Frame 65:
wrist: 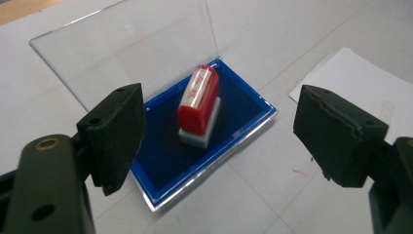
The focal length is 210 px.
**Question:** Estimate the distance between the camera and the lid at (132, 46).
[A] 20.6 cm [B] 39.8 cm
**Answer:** A

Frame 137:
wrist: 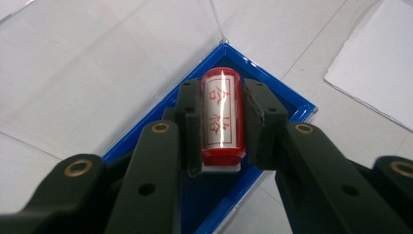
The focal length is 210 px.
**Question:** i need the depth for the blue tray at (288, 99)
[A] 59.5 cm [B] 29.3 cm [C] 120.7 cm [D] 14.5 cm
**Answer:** D

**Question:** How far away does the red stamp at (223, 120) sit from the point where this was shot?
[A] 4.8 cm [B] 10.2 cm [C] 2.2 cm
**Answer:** B

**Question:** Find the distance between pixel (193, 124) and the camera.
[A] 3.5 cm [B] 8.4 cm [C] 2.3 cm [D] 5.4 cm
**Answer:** B

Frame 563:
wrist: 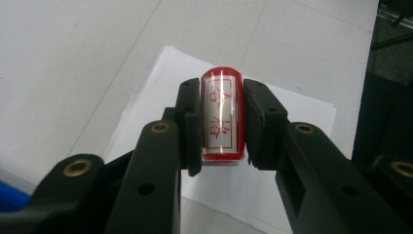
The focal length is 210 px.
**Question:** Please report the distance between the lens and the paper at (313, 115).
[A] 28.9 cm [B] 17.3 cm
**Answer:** B

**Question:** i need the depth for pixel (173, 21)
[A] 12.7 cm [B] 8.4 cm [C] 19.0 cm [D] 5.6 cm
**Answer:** C

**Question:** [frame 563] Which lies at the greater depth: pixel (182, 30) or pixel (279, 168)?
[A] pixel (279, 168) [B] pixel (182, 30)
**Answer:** B

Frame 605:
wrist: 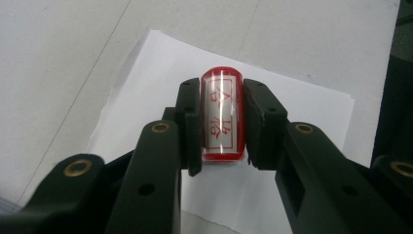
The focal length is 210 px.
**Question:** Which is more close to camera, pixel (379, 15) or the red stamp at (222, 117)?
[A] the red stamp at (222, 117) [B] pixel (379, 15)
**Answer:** A

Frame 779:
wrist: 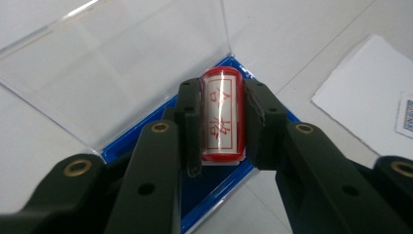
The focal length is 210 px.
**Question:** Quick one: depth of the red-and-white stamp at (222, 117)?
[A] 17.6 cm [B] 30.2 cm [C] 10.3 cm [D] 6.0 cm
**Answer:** C

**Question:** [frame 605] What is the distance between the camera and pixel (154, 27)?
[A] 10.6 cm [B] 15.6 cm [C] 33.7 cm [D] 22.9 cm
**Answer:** B

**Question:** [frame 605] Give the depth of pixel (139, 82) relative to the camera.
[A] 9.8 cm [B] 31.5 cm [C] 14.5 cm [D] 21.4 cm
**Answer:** C

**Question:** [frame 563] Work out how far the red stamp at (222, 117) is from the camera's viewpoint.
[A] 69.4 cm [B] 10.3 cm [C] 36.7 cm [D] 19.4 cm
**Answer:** B

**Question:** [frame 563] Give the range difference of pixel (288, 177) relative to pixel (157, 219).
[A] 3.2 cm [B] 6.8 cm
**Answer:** A

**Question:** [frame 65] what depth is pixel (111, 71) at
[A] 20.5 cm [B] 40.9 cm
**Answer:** A

